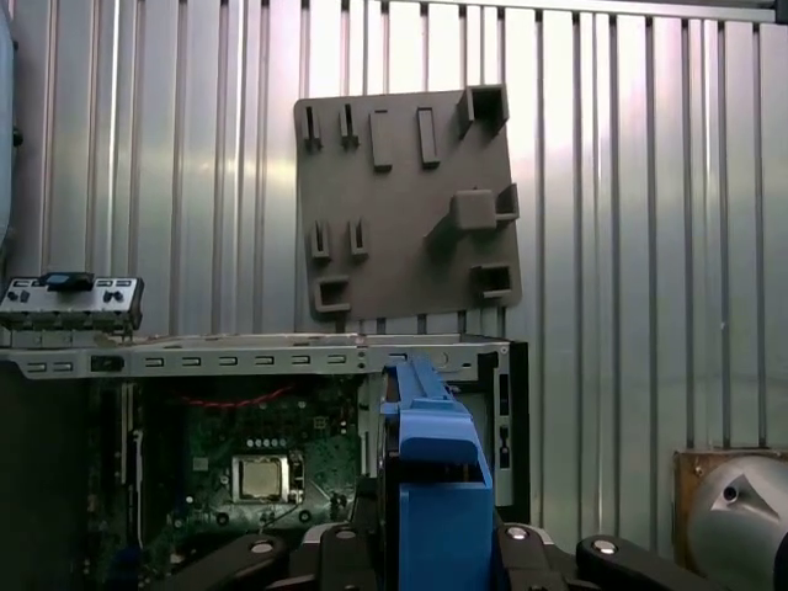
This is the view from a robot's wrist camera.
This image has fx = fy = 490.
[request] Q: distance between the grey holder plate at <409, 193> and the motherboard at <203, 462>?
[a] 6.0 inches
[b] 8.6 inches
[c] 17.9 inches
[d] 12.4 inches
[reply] d
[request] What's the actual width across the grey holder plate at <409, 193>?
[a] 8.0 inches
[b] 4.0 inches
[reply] a
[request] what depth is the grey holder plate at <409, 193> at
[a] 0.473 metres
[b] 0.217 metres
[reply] a
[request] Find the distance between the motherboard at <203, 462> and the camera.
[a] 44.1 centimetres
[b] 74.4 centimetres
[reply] a
